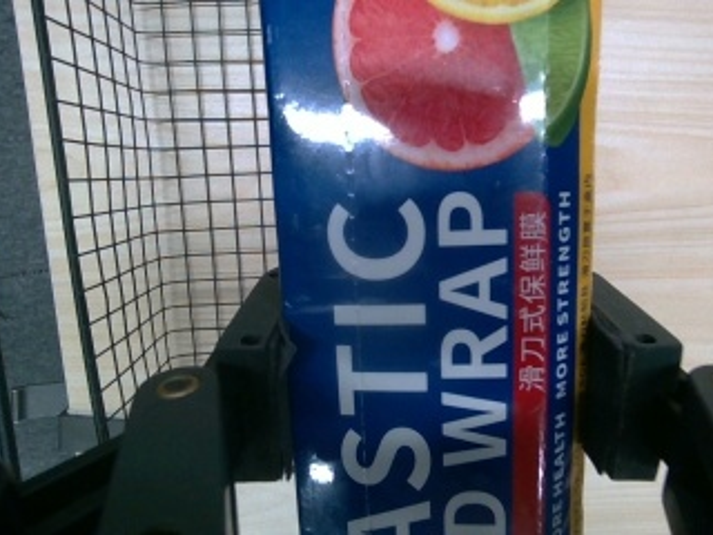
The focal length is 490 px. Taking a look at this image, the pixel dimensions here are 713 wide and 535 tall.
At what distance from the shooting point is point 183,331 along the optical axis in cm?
25.4

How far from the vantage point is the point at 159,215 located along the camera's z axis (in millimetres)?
242

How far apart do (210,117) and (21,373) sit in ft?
3.16

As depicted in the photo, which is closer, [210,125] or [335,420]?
[335,420]

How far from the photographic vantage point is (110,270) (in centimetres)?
24.7

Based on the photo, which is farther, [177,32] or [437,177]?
[177,32]

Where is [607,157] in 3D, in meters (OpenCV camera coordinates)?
(0.128, -0.056, 0.240)

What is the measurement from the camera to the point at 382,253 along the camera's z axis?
72 millimetres

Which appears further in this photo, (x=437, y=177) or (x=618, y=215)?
(x=618, y=215)

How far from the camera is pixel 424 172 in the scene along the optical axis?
2.73 inches

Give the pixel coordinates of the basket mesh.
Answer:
[154,166]

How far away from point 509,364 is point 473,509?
0.03 meters

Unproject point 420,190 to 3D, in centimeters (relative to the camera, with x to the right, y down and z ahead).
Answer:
(0.9, -1.1, 7.0)

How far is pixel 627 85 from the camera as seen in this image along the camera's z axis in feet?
0.77

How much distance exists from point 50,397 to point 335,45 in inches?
11.87

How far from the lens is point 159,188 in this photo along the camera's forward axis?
240mm

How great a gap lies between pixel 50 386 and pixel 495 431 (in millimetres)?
298

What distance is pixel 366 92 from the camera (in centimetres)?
6.9

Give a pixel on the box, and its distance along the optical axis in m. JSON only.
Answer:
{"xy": [431, 279], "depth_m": 0.071}
